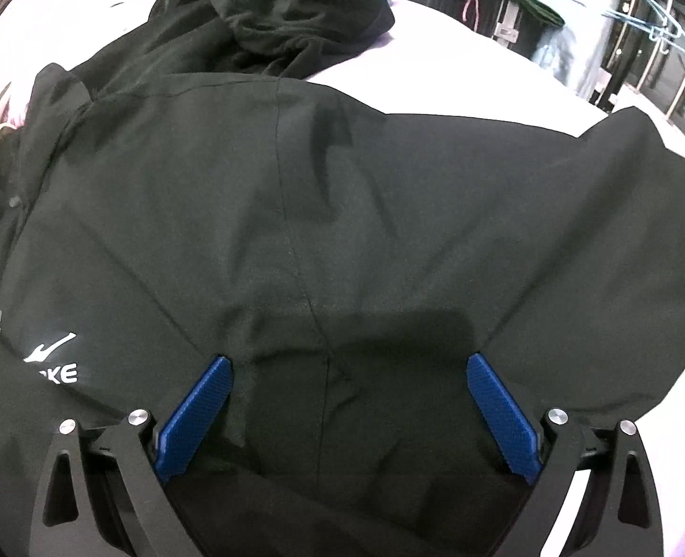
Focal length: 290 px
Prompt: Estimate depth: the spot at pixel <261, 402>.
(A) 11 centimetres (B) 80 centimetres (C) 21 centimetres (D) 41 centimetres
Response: A

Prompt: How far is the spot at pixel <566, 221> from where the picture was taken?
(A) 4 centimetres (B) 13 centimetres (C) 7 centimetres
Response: B

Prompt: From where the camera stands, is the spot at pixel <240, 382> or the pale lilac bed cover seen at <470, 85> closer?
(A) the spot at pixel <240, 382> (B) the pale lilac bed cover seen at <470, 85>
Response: A

